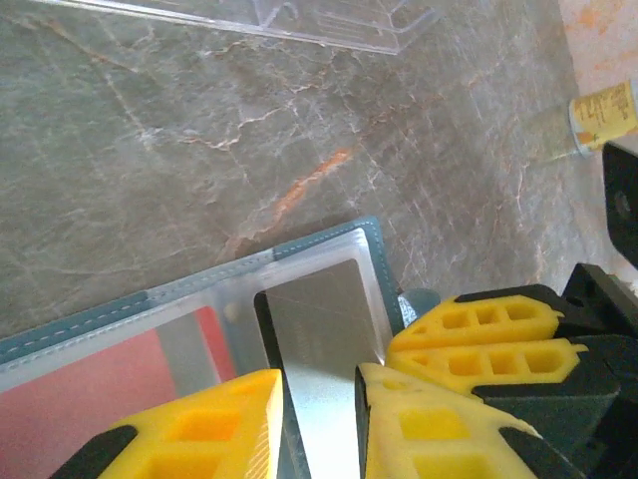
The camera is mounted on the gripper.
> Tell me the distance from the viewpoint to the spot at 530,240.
Roughly 31.6 cm from the viewpoint.
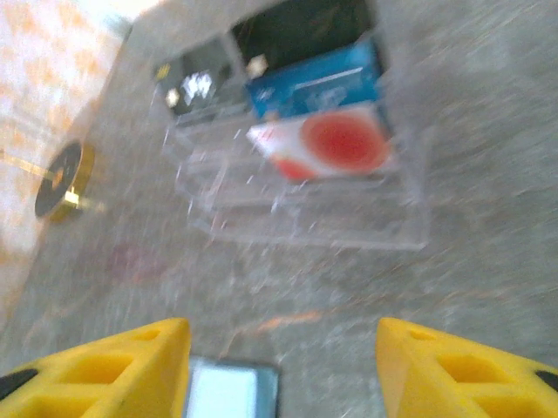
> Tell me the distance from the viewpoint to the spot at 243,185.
Roughly 31.7 cm from the viewpoint.
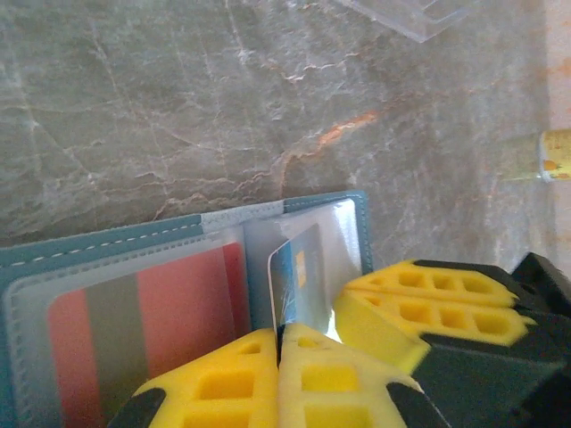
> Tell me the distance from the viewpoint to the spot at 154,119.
Roughly 10.4 cm from the viewpoint.
